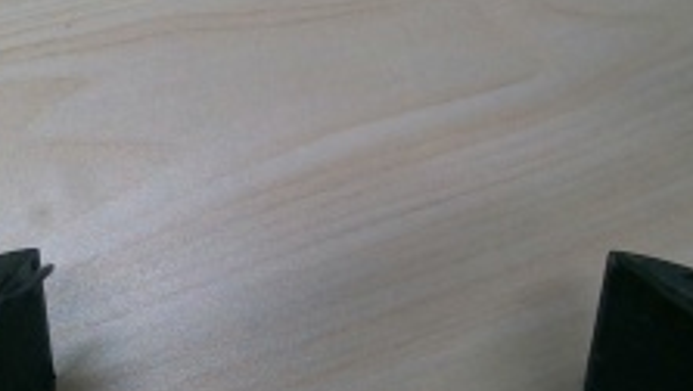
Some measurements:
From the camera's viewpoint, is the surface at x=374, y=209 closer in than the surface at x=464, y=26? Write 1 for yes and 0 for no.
1
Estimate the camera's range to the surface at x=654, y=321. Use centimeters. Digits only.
8.3
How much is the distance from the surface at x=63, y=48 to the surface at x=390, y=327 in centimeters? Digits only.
8.7
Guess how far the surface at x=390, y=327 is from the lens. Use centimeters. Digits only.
11.0
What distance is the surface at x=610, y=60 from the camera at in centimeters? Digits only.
14.7
